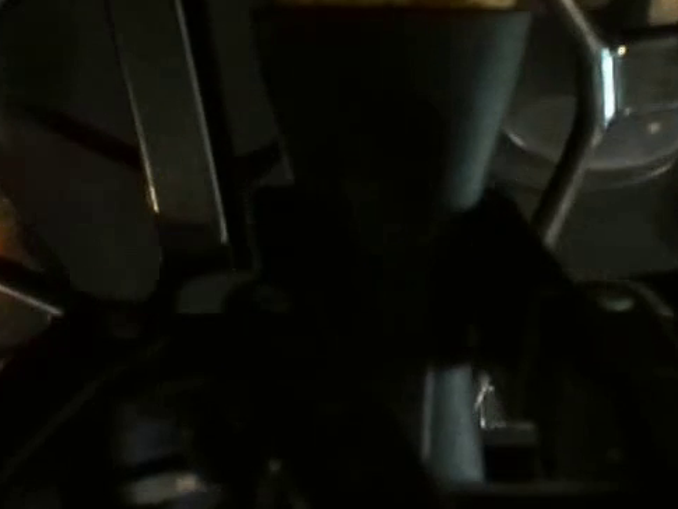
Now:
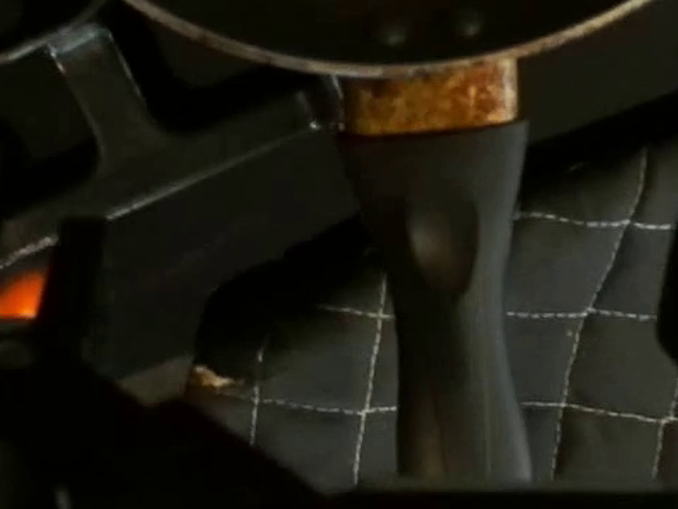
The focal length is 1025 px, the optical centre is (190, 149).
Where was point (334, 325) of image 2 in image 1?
out of view
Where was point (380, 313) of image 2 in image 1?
out of view
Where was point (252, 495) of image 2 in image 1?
on the gripper
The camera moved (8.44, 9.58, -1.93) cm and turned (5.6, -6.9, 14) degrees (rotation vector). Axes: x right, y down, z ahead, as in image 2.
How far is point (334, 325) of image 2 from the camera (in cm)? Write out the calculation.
Match in image 1: out of view, so can't triangulate
Depth ≈ 32.4 cm
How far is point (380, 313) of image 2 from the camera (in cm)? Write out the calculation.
Match in image 1: out of view, so can't triangulate
Depth ≈ 32.2 cm
